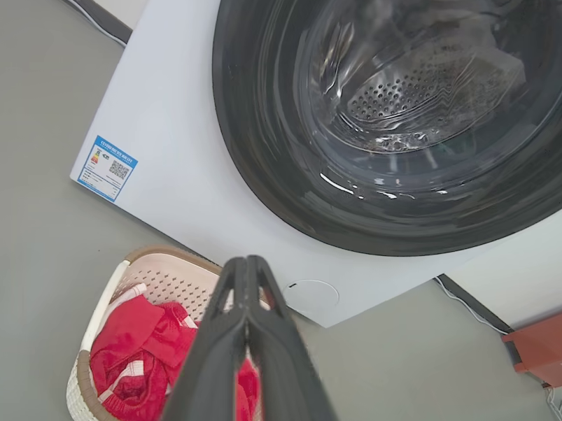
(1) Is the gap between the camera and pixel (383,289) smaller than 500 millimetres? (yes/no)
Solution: No
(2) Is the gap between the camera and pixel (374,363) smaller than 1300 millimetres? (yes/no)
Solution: Yes
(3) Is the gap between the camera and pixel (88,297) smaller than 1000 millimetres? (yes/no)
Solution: Yes
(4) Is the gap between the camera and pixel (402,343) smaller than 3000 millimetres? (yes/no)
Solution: Yes
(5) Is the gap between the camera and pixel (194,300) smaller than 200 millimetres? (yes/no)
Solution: No
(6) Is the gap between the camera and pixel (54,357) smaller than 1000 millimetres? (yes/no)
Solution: Yes
